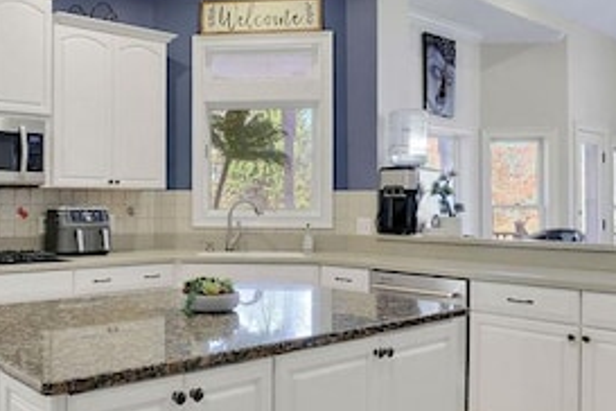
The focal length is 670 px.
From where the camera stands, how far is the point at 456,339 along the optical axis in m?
2.53

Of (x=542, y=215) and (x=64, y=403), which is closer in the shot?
(x=64, y=403)

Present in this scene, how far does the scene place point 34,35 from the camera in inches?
151

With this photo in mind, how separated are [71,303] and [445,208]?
4.16 metres

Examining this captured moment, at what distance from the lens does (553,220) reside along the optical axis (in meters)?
7.55

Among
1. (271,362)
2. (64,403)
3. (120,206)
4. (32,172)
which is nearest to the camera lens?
(64,403)

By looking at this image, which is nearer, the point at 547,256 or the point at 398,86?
the point at 547,256

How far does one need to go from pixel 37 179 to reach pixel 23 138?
10.4 inches

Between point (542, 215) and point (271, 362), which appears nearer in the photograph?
point (271, 362)

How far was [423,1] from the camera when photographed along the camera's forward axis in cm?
597

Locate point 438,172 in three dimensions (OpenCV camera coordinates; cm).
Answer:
(116, -30, 673)

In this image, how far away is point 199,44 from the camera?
4949mm

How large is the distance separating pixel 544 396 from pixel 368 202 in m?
1.85

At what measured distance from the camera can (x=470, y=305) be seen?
369cm

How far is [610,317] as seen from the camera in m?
3.28

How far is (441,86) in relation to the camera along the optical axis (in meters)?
6.85

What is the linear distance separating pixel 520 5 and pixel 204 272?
408cm

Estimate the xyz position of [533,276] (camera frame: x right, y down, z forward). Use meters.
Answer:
(1.03, 0.34, 3.51)

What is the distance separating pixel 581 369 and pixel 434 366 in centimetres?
128

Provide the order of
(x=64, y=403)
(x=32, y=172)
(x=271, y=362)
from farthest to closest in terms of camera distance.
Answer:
(x=32, y=172) > (x=271, y=362) > (x=64, y=403)

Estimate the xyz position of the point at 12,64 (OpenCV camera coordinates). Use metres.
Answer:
(-1.74, -0.84, 3.73)

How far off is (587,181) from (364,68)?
412cm

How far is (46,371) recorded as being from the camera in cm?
136
